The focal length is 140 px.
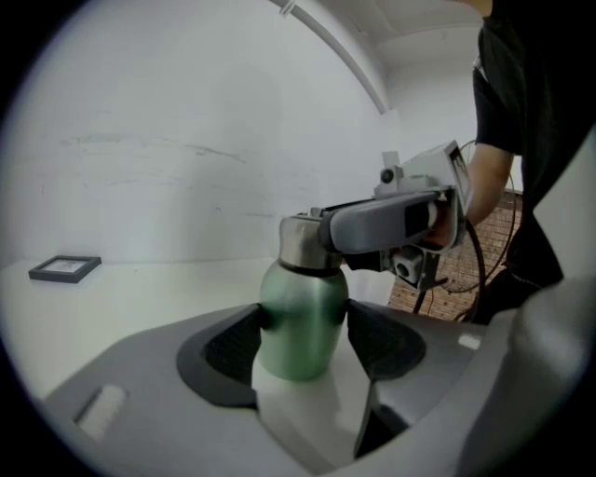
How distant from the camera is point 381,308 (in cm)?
9.1

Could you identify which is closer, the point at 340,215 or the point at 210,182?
the point at 340,215

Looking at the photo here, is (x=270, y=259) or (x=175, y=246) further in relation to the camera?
(x=270, y=259)

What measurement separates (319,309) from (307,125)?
24.73 inches

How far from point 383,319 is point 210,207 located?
1.286 ft

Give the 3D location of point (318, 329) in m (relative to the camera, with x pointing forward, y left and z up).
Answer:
(0.098, -0.014, -0.072)

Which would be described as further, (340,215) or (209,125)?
(209,125)

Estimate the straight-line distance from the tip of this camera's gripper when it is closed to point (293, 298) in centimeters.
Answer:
2.1

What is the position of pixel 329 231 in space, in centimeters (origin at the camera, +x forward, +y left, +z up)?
(7.5, -1.6, 0.3)

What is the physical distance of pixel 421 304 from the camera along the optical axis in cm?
54.5

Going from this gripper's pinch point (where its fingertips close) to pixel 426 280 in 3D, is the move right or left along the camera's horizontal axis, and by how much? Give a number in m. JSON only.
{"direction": "right", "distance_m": 0.123}

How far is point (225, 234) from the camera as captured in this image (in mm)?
355

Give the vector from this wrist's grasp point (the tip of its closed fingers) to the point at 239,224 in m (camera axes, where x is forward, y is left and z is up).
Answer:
(0.268, 0.178, 0.089)

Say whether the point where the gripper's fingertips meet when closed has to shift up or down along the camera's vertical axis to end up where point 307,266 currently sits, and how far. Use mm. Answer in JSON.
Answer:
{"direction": "up", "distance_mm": 33}

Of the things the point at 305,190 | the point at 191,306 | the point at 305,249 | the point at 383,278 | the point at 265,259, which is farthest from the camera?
the point at 383,278

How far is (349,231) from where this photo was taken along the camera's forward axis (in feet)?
0.234

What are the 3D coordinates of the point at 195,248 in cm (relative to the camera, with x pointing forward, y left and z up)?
(30.6, 26.4, -2.7)

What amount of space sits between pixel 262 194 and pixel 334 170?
1.325ft

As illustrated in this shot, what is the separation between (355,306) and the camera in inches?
3.99

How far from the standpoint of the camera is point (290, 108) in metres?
0.404

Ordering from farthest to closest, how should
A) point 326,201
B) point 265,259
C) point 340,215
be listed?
point 326,201, point 265,259, point 340,215

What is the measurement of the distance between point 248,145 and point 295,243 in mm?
394

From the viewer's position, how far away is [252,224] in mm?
404

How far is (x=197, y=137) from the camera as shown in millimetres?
256

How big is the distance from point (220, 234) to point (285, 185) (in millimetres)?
259

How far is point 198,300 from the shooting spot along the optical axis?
31.3 cm

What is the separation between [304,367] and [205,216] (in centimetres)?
36.4
